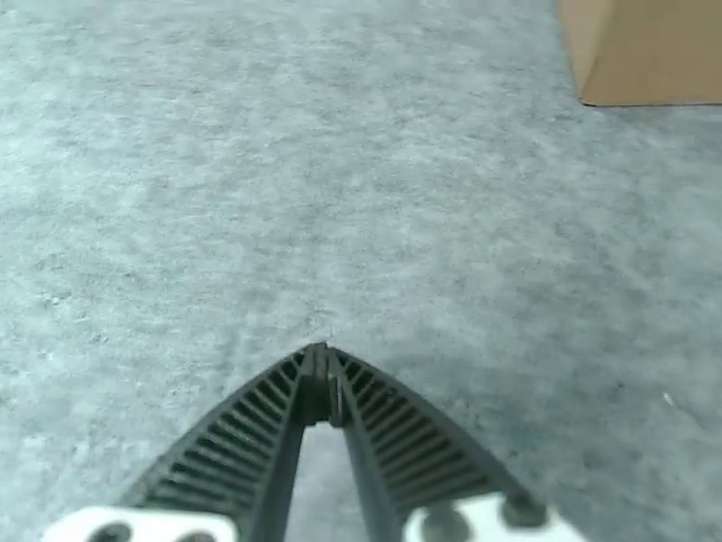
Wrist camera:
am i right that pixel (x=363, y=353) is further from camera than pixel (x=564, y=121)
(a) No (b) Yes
(a)
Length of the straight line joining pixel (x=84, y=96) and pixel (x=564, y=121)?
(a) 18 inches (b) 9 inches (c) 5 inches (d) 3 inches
(b)
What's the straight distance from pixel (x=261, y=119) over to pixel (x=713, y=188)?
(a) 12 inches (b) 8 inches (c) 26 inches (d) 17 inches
(b)
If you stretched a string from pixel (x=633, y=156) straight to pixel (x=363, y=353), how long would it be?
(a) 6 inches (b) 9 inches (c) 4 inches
(a)
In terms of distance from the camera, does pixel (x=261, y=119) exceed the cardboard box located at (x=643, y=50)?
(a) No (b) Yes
(b)
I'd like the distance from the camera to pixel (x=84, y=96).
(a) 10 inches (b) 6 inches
(a)
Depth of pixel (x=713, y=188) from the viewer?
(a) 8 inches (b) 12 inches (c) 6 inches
(a)
